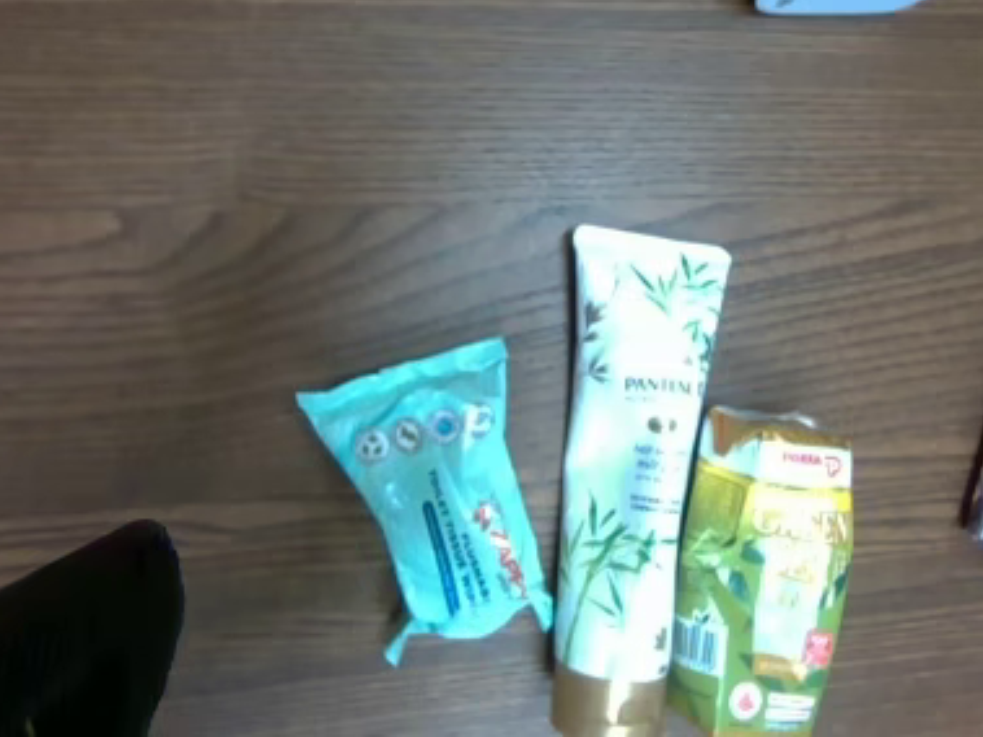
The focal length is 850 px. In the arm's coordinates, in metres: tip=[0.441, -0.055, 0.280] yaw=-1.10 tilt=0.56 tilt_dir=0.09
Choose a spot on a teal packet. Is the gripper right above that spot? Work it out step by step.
Teal packet: pixel (411, 424)
Going straight down, the gripper lands at: (461, 388)
Offset right in the picture ~ -0.020 m
Offset up in the picture ~ -0.013 m
Picture right, in the arm's axes = (cos(yaw), sin(yaw)) = (cos(-1.10), sin(-1.10)) = (0.454, -0.891)
Picture up, in the arm's axes = (-sin(yaw), cos(yaw)) = (0.891, 0.454)
Move = offset right * picture right + offset up * picture up = -0.020 * (0.454, -0.891) + (-0.013) * (0.891, 0.454) = (-0.021, 0.012) m
New position = tip + move = (0.441, -0.055) + (-0.021, 0.012) = (0.420, -0.043) m
Distance to move = sqrt((-0.021)**2 + 0.012**2) = 0.024 m
Lined up (within 0.02 m)? 0.024 >= 0.02, so no
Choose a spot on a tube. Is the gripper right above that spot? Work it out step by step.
Tube: pixel (647, 278)
Going straight down, the gripper lands at: (461, 388)
Offset right in the picture ~ 0.080 m
Offset up in the picture ~ 0.048 m
Picture right, in the arm's axes = (cos(yaw), sin(yaw)) = (cos(-1.10), sin(-1.10)) = (0.454, -0.891)
Picture up, in the arm's axes = (-sin(yaw), cos(yaw)) = (0.891, 0.454)
Move = offset right * picture right + offset up * picture up = 0.080 * (0.454, -0.891) + 0.048 * (0.891, 0.454) = (0.079, -0.049) m
New position = tip + move = (0.441, -0.055) + (0.079, -0.049) = (0.520, -0.104) m
Distance to move = sqrt(0.079**2 + (-0.049)**2) = 0.093 m
Lined up (within 0.02 m)? 0.093 >= 0.02, so no
